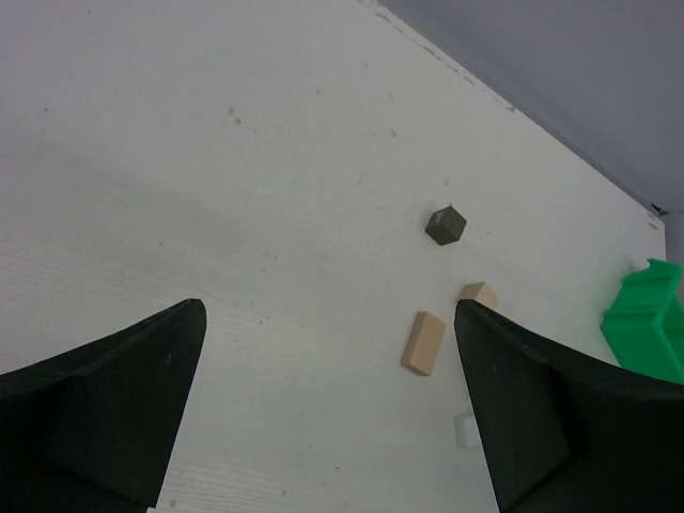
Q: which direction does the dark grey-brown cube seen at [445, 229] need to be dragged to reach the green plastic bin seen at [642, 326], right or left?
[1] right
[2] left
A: [1]
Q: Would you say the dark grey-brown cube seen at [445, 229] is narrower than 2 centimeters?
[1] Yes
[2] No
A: [2]
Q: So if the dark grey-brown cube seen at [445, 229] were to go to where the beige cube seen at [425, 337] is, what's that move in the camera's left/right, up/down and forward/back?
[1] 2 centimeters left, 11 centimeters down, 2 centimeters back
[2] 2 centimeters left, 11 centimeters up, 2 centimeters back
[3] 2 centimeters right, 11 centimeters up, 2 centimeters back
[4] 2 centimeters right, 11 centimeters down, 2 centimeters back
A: [1]
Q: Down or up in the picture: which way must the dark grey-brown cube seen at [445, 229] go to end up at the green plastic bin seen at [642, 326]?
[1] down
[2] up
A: [1]
